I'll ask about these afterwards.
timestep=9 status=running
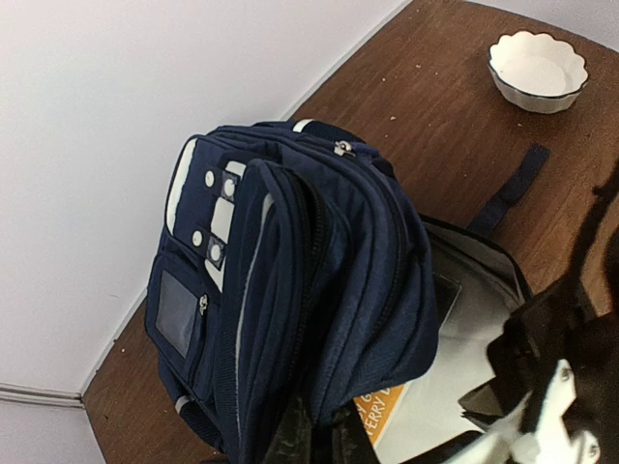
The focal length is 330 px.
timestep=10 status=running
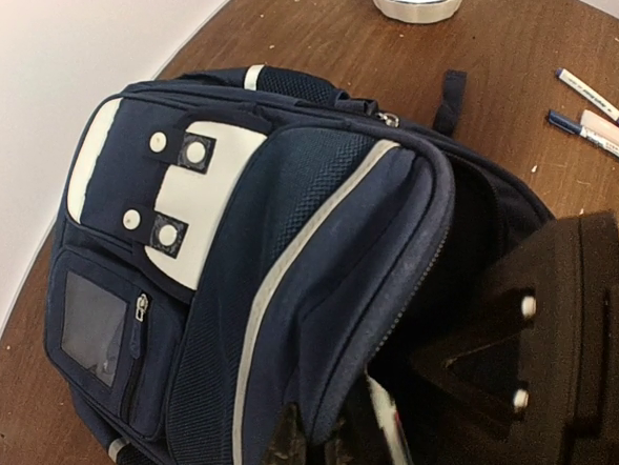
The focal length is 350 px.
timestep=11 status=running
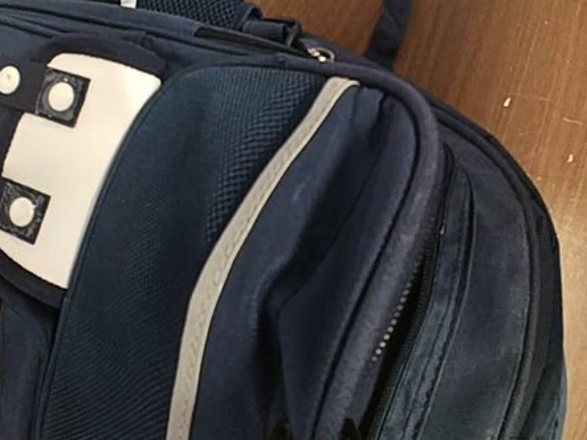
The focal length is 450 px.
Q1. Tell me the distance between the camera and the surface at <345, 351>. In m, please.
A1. Roughly 0.084 metres.

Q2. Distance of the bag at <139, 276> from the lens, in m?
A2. Roughly 0.160 metres.

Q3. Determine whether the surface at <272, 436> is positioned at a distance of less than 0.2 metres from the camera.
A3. Yep.

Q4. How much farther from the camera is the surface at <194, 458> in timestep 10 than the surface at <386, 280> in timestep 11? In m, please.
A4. 0.087 metres.

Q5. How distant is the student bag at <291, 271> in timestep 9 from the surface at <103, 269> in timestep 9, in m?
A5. Roughly 0.506 metres.

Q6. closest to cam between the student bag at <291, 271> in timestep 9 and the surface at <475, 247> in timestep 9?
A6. The student bag at <291, 271> in timestep 9.

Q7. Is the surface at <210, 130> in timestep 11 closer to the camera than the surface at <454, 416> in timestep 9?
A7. Yep.

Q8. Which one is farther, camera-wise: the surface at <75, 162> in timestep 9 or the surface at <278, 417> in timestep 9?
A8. The surface at <75, 162> in timestep 9.

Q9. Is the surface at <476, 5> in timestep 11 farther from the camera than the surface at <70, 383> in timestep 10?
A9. Yep.

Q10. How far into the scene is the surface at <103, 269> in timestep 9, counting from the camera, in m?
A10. Roughly 0.458 metres.

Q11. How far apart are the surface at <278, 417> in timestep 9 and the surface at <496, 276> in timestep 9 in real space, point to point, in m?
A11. Roughly 0.261 metres.

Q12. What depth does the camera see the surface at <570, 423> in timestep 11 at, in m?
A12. Roughly 0.244 metres.

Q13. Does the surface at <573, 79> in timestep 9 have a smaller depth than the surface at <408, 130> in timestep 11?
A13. Nope.

